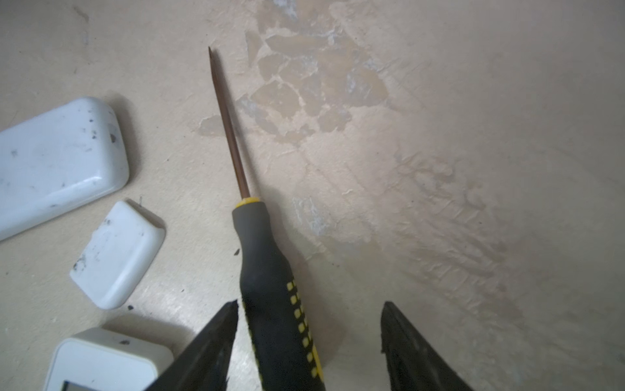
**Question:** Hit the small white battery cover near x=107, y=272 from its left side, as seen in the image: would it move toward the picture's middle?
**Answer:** Yes.

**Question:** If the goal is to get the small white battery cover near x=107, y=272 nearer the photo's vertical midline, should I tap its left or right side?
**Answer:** Left.

